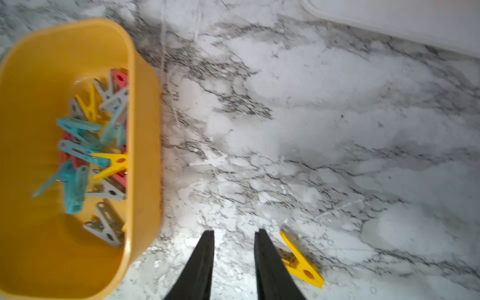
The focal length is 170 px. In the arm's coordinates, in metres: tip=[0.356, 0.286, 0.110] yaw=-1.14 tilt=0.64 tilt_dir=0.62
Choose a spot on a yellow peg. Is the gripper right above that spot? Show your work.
Yellow peg: pixel (300, 268)
Going straight down, the gripper lands at: (246, 208)
Offset right in the image ≈ 0.054 m
Offset up in the image ≈ -0.049 m
Image right, in the arm's axes = (cos(yaw), sin(yaw)) = (cos(-1.14), sin(-1.14)) = (0.418, -0.909)
Image up, in the arm's axes = (-sin(yaw), cos(yaw)) = (0.909, 0.418)
Move = offset right × image right + offset up × image up = 0.054 × (0.418, -0.909) + (-0.049) × (0.909, 0.418) = (-0.022, -0.070) m
New position = tip + move = (0.356, 0.286) + (-0.022, -0.070) = (0.334, 0.216) m
Length of the move = √((-0.022)² + (-0.070)²) = 0.073 m
Lined up (within 0.02 m)? 0.073 ≥ 0.02, so no
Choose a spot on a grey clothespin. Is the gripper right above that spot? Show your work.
Grey clothespin: pixel (107, 229)
Going straight down, the gripper lands at: (246, 208)
Offset right in the image ≈ -0.162 m
Offset up in the image ≈ -0.025 m
Image right, in the arm's axes = (cos(yaw), sin(yaw)) = (cos(-1.14), sin(-1.14)) = (0.418, -0.909)
Image up, in the arm's axes = (-sin(yaw), cos(yaw)) = (0.909, 0.418)
Move = offset right × image right + offset up × image up = -0.162 × (0.418, -0.909) + (-0.025) × (0.909, 0.418) = (-0.090, 0.137) m
New position = tip + move = (0.356, 0.286) + (-0.090, 0.137) = (0.266, 0.423) m
Length of the move = √((-0.090)² + 0.137²) = 0.164 m
Lined up (within 0.02 m)? 0.164 ≥ 0.02, so no
